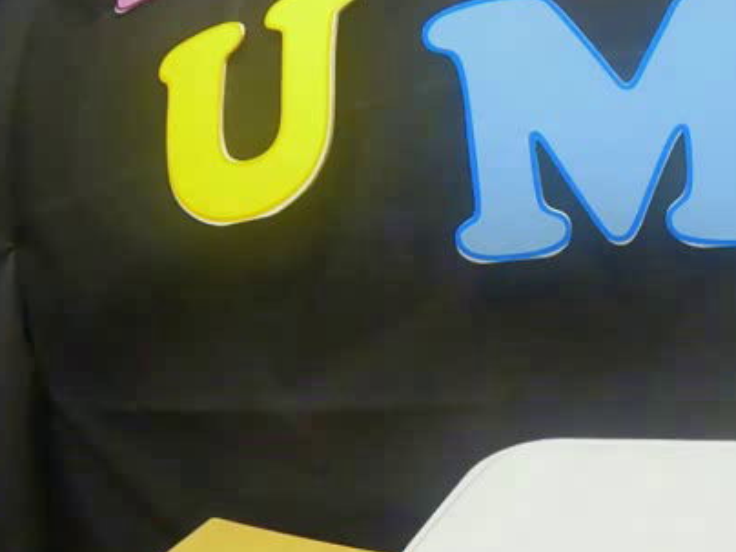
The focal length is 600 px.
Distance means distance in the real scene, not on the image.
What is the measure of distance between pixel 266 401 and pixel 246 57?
45.2 centimetres

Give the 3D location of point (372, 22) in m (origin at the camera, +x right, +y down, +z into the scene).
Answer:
(-0.031, -0.289, 0.557)

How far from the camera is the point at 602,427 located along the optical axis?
1.659ft

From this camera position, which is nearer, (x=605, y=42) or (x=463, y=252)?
(x=605, y=42)

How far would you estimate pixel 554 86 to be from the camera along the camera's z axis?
47.4cm

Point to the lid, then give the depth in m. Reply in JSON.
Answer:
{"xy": [676, 551], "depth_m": 0.164}

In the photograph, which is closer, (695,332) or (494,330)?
(695,332)

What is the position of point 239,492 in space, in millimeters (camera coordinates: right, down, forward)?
(-209, 318, 781)

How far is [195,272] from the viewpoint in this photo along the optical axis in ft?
2.368

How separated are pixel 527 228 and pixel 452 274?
0.288 ft

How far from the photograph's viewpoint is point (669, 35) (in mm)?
418

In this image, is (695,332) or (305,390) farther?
(305,390)

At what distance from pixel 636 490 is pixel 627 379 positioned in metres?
0.298

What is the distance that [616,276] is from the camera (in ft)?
1.560

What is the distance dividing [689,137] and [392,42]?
1.002 feet

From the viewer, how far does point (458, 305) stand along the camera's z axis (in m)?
0.558

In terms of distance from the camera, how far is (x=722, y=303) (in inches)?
16.91

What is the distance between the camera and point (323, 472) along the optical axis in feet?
2.270
